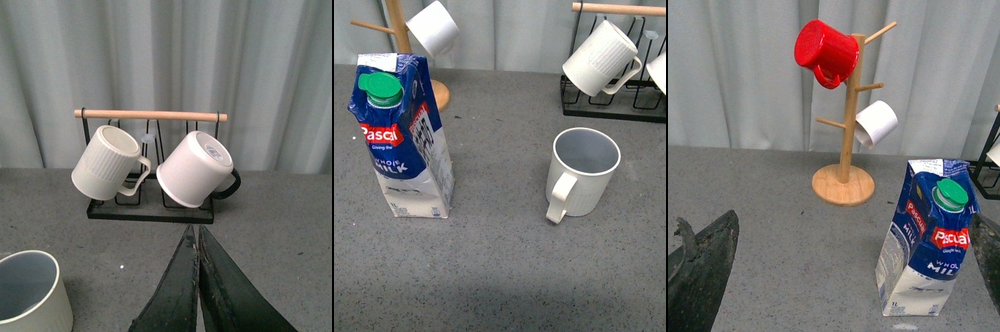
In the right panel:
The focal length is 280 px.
What's the left-right separation from the fingertips to the white mug seen at (x=876, y=123)?
[A] left 8 centimeters
[B] right 8 centimeters
B
gripper to the red mug seen at (x=826, y=52) move?? left right up down fwd back
[A] left 1 centimeter; down 2 centimeters; forward 33 centimeters
[B] left 1 centimeter; up 2 centimeters; forward 33 centimeters
B
Please estimate how far the white mug seen at (x=876, y=123) lies ahead of the gripper tips along its pointing axis.
[A] 39 centimeters
[B] 65 centimeters
A
